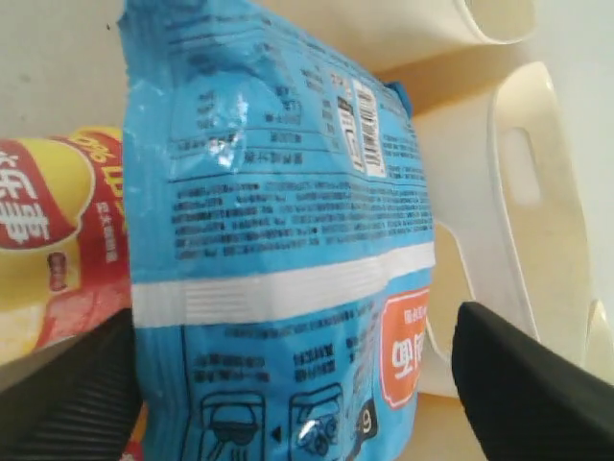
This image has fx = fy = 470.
Input: What distance separates the spot at pixel (260, 356) from the camera?
Output: 8.2 centimeters.
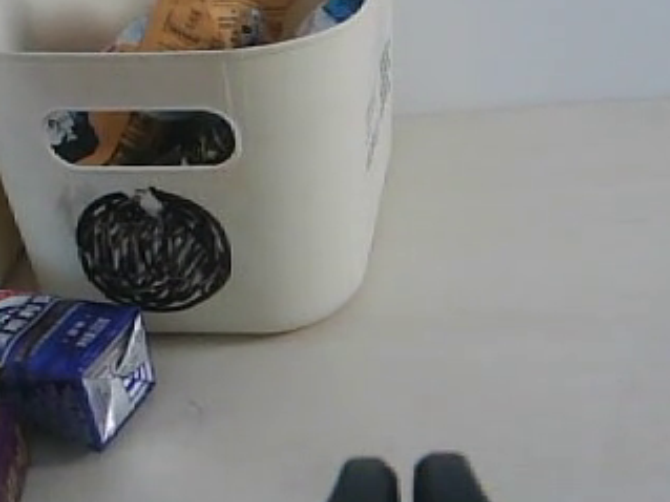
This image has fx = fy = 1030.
Input: What distance separates the circle bin at (269, 106) from the camera?
Output: 41.3 centimeters.
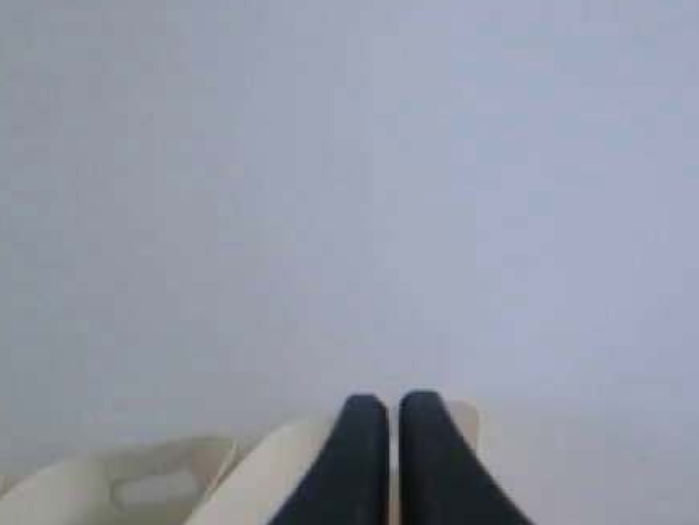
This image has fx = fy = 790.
Input: What distance separates the spot at pixel (347, 391) from the camera?
Output: 69.8 centimeters.
